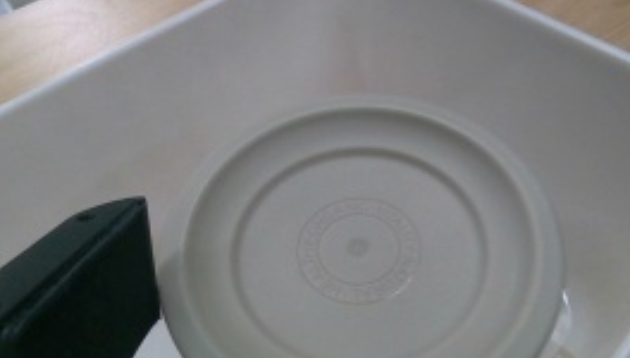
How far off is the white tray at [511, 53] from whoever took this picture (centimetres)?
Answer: 14.7 centimetres
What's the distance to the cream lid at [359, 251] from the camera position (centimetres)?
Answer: 10.5 centimetres
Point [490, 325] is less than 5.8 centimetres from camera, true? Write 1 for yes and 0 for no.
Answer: 0
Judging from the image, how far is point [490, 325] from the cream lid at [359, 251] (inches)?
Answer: 1.2 inches
